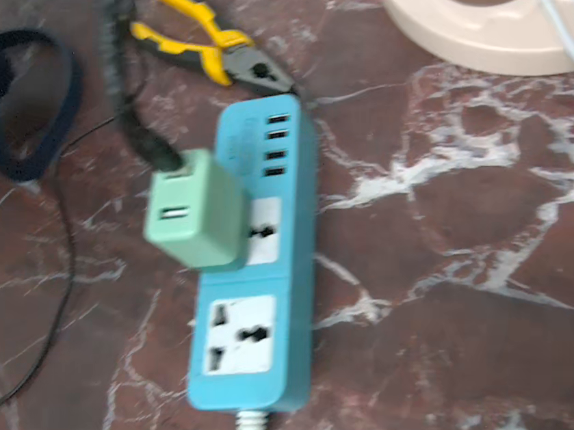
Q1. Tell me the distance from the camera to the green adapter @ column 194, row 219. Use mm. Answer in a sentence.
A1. In camera coordinates, the green adapter @ column 194, row 219 has a depth of 206 millimeters.

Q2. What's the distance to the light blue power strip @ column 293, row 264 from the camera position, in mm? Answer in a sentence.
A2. The z-distance from the camera to the light blue power strip @ column 293, row 264 is 235 millimeters.

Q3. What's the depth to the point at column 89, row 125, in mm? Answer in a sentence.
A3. The distance between the lens and the point at column 89, row 125 is 374 millimeters.

